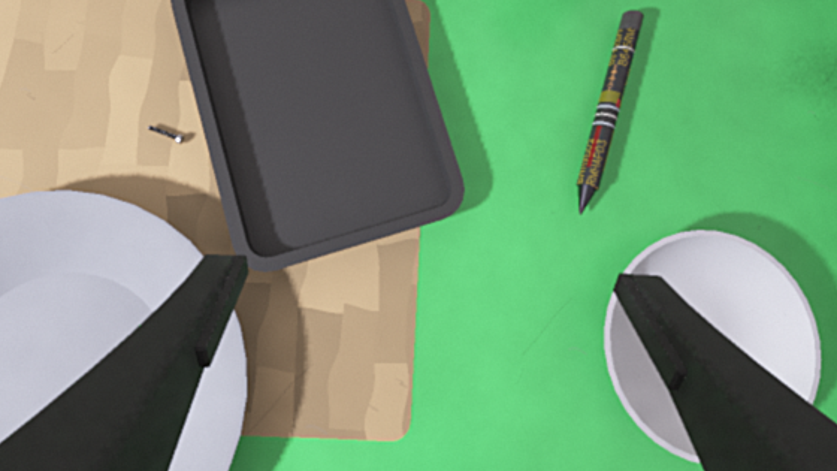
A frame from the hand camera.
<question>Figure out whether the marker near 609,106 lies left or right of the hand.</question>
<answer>Right.</answer>
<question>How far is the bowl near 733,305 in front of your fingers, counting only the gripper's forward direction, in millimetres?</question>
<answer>134 mm.</answer>
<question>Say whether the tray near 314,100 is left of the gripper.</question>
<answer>Yes.</answer>
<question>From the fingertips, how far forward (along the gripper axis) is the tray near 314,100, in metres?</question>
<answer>0.189 m.</answer>
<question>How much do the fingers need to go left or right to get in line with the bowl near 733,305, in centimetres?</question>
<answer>Right: 19.1 cm.</answer>
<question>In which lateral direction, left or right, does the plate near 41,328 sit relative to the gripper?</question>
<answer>Left.</answer>
